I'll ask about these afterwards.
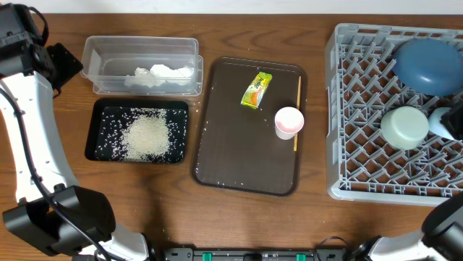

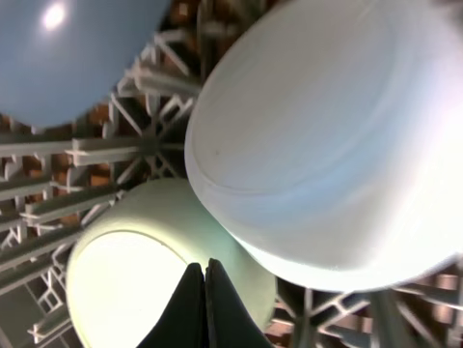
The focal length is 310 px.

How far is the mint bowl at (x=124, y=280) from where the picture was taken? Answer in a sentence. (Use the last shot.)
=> I'd say 14.6 cm.
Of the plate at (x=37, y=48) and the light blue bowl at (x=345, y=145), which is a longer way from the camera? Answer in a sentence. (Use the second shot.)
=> I'd go with the plate.
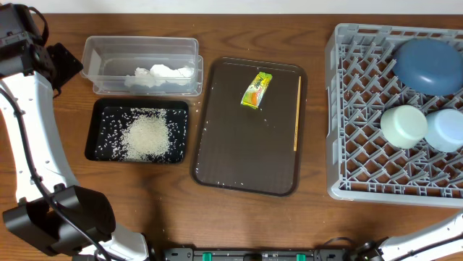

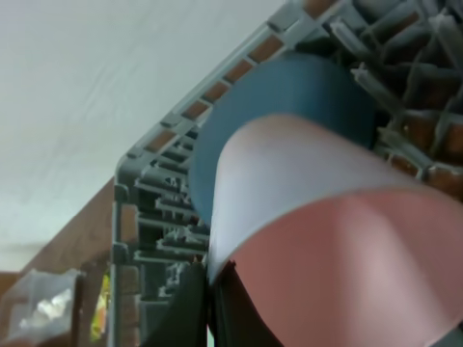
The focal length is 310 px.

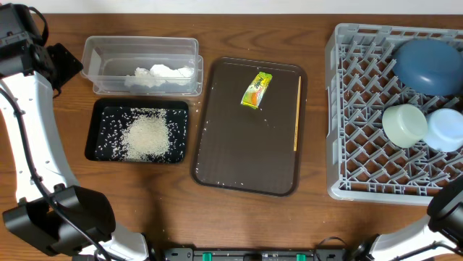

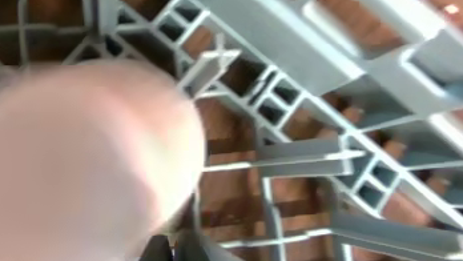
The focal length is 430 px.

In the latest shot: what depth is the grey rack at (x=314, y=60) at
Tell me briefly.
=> 20.5 cm, roughly.
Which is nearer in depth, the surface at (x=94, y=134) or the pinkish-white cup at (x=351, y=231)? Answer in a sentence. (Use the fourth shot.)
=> The pinkish-white cup at (x=351, y=231) is nearer the lens.
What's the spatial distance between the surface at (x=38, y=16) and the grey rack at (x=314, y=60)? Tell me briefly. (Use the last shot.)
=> Best guess: 14.0 cm.
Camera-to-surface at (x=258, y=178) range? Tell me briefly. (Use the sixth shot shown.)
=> Roughly 22.8 cm.
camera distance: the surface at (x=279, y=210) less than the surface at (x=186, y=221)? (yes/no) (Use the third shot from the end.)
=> yes
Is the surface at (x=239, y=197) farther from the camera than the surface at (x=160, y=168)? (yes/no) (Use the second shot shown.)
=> no
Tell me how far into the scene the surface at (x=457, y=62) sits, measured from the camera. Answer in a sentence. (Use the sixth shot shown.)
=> That's 16.9 cm.
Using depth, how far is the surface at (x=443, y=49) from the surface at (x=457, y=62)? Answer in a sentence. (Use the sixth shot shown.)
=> It's about 0.7 cm.
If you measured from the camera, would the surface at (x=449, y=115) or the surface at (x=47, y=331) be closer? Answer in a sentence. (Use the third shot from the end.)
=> The surface at (x=449, y=115) sits closer.
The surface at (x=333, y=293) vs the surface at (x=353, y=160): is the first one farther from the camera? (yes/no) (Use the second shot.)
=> yes
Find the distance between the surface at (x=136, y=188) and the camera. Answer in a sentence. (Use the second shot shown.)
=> The depth is 18.5 cm.
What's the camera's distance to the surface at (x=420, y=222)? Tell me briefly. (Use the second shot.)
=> Close to 10.2 cm.
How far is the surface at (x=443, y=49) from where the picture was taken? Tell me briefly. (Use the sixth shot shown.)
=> Roughly 16.8 cm.
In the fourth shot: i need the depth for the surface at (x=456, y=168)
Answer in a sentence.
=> I'd estimate 24.6 cm.
